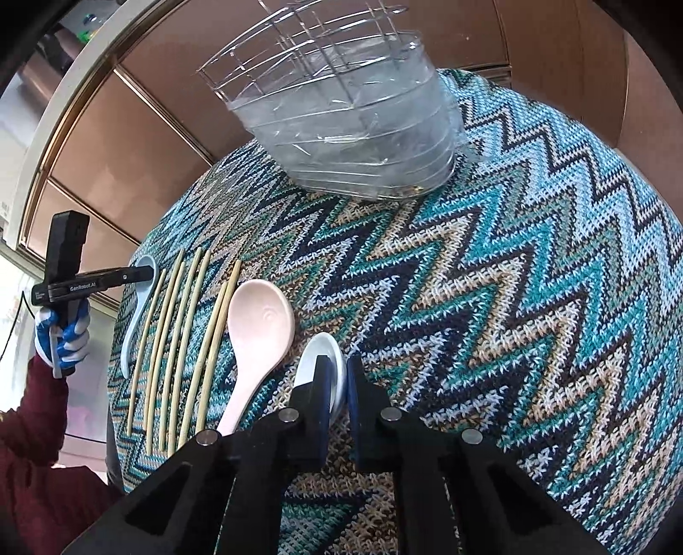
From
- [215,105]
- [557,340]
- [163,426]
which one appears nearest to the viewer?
[557,340]

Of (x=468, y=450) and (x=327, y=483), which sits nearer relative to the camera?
(x=468, y=450)

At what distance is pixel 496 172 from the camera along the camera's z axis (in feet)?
0.46

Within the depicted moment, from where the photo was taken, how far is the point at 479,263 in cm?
12.4

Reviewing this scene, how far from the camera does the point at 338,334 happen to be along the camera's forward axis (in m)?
0.14

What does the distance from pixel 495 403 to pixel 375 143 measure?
0.13 metres

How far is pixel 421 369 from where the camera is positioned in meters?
0.12

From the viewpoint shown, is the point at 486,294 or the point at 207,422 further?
the point at 207,422

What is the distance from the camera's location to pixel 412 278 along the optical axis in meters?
0.14

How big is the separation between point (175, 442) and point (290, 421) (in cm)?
15.9

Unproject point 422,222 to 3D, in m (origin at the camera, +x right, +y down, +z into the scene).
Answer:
(0.051, -0.045, 0.149)

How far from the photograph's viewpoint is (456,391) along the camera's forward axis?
4.14 inches

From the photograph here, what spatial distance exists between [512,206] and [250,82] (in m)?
0.18

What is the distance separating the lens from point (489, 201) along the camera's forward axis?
135mm

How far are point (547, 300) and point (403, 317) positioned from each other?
7.8 centimetres

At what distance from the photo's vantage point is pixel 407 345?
124 mm

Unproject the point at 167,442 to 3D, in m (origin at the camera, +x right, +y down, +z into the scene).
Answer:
(-0.140, 0.120, 0.158)
